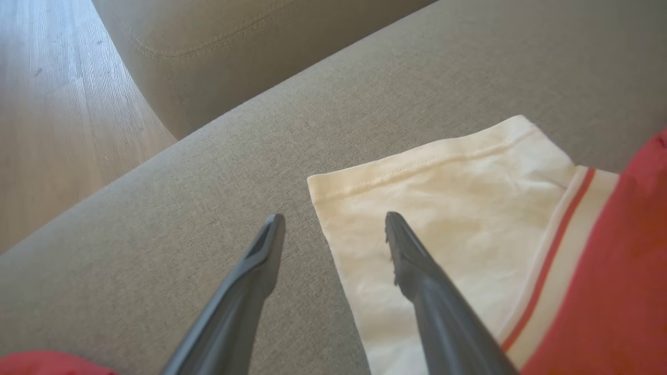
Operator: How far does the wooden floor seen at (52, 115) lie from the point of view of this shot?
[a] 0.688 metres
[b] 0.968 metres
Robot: a
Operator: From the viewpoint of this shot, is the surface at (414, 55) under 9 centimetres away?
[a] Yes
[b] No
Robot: b
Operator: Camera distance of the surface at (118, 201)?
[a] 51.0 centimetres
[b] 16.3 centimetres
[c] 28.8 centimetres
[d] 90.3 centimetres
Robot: b
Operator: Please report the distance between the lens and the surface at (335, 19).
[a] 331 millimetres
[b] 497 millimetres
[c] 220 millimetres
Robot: a
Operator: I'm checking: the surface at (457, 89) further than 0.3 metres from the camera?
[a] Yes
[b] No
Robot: b
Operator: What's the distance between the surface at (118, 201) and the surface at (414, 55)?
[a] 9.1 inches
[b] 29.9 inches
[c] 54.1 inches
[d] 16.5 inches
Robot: a
